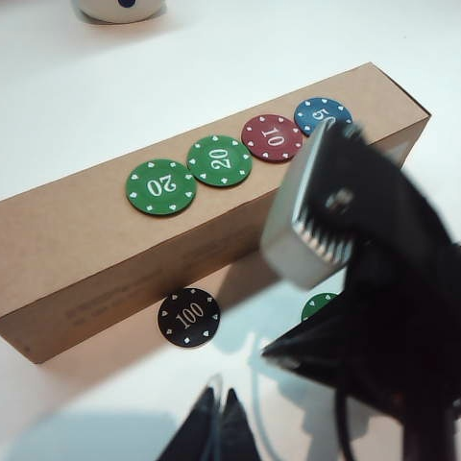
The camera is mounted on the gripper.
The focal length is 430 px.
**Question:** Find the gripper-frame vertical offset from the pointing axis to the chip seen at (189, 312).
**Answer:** 9.9 centimeters down

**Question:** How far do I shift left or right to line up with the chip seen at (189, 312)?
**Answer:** 3.7 centimeters left

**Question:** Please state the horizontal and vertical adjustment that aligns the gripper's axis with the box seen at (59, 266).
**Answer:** 9.0 centimeters left and 3.9 centimeters down

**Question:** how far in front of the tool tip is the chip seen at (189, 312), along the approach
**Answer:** About 15.2 centimeters

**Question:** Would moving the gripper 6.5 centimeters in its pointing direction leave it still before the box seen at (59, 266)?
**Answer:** Yes

